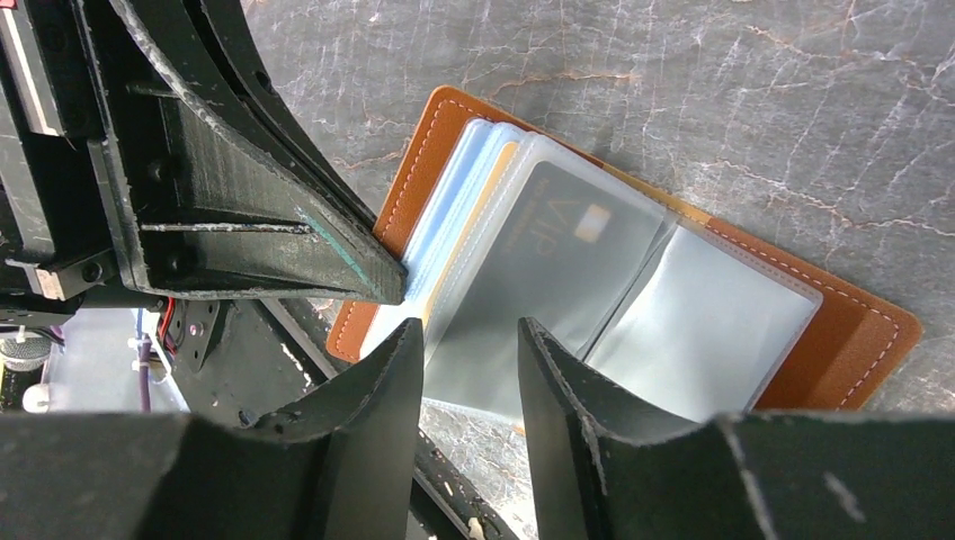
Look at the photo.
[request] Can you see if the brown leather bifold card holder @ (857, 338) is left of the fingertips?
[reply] Nope.
